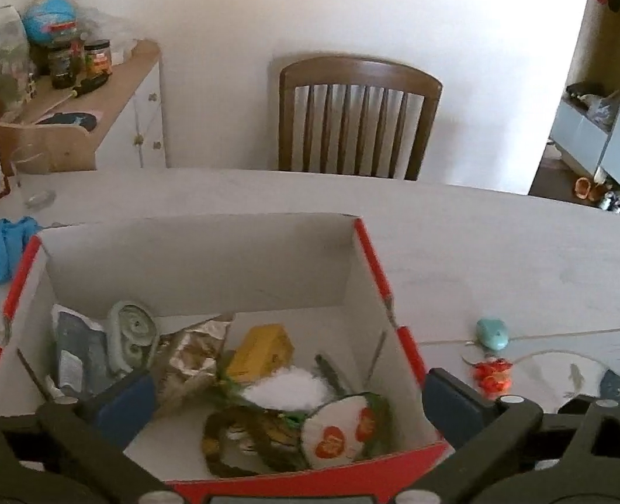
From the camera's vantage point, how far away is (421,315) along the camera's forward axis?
0.433m

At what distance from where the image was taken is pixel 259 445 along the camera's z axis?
0.274m

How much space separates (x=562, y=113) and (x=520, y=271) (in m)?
2.857

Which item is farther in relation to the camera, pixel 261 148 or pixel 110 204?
pixel 261 148

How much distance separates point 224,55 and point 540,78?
0.987m

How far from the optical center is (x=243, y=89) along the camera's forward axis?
116.0 centimetres

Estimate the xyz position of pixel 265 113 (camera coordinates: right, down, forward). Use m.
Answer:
(-0.127, -0.398, 1.214)

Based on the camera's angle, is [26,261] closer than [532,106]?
Yes

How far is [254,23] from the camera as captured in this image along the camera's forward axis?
3.427 feet

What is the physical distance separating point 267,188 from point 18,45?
0.615 meters

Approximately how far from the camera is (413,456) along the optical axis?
0.694 ft

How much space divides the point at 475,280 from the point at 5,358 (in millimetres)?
468

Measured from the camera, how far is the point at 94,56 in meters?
0.813

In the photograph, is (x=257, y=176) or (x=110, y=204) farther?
(x=257, y=176)

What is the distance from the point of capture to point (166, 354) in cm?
30.7

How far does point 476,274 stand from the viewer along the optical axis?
0.491 metres

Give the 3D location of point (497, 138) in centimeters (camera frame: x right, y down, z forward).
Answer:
(63.1, -38.4, 134.4)

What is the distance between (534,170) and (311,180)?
1.189m

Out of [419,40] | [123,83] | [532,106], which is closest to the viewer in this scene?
[123,83]

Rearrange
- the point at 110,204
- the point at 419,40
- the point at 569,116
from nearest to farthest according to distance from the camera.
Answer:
the point at 110,204 → the point at 419,40 → the point at 569,116

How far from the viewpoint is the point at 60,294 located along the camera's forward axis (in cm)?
34.7

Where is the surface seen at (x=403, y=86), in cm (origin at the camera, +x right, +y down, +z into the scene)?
(25.3, -44.4, 110.2)

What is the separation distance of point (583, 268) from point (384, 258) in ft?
0.984
